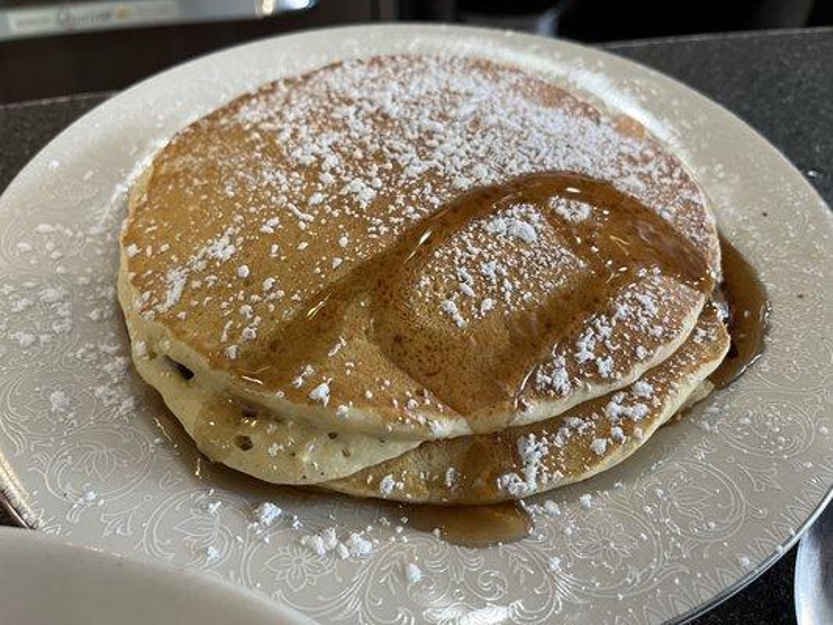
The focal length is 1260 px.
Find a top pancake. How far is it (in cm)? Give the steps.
Location: (371, 272)
Edges: (122, 239), (718, 258)
Apparent span = √((718 - 122)² + (258 - 239)²) = 596 px
Actual span ≈ 15.2 cm
Distance = focal length × actual span / apparent span = 1260 × 15.2 / 596 = 32.1 cm
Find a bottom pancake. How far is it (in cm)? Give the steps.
Location: (549, 438)
Edges: (321, 485), (727, 350)
Apparent span = √((727 - 321)² + (485 - 350)²) = 428 px
Actual span ≈ 10.2 cm
Distance = focal length × actual span / apparent span = 1260 × 10.2 / 428 = 30.0 cm
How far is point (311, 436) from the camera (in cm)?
29.4
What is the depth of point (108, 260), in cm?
34.1
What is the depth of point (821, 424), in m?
0.305
